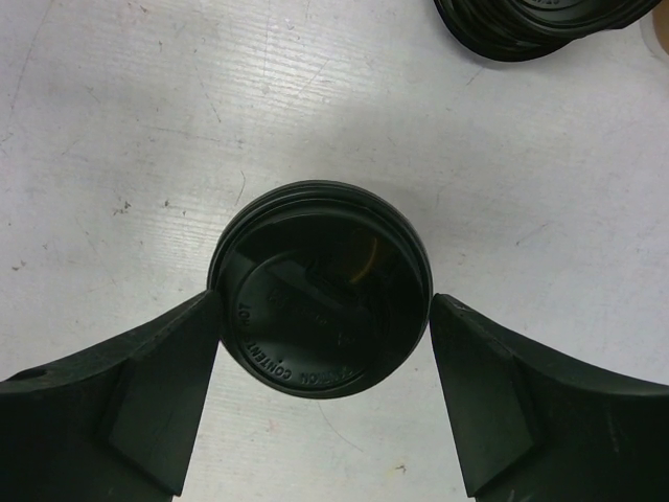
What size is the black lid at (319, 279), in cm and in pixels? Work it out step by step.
Physical size ≈ 8.4 cm
Edges: (295, 184), (349, 394)
Size in the image = √((349 - 295)² + (394 - 184)²) = 217 px
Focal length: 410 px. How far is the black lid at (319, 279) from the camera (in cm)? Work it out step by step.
Distance from the camera = focal length · physical size / size in the image = 410 · 8.4 / 217 = 15.9 cm
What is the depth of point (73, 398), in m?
0.064
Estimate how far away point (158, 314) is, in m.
0.263
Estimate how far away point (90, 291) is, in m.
0.258
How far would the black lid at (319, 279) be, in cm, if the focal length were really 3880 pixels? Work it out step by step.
Distance from the camera = focal length · physical size / size in the image = 3880 · 8.4 / 217 = 150.2 cm
